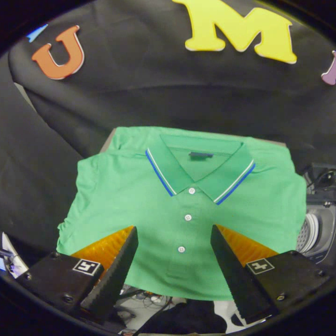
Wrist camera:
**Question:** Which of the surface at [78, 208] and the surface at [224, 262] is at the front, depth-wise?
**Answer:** the surface at [224, 262]

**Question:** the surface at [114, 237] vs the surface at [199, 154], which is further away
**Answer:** the surface at [199, 154]

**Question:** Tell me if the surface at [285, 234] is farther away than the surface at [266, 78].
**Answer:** no

